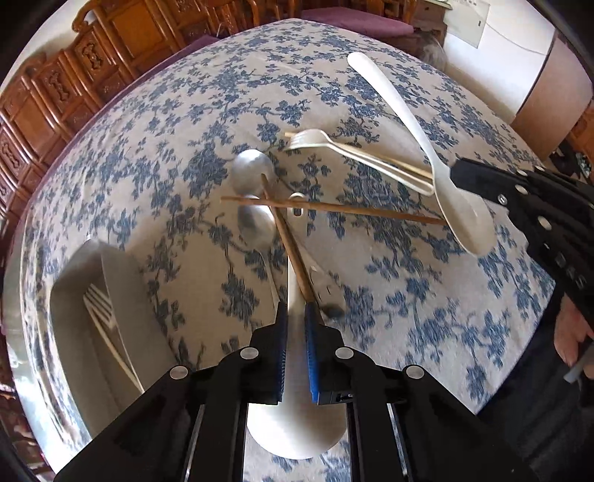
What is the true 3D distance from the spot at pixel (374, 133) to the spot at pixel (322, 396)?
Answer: about 0.234 m
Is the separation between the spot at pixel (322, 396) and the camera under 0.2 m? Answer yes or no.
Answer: yes
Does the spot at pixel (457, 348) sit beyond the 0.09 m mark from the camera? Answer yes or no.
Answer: yes
